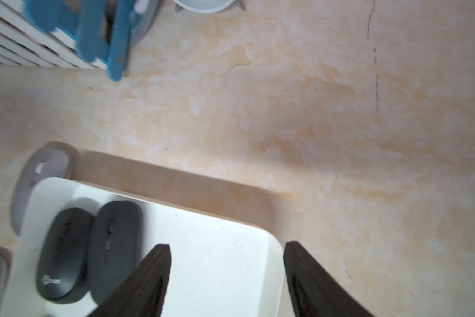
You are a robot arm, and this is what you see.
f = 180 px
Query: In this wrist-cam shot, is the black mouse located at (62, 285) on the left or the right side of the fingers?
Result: Left
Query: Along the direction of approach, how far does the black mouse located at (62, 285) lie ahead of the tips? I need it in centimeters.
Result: 4.4cm
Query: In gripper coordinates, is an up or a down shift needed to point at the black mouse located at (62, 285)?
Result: Down
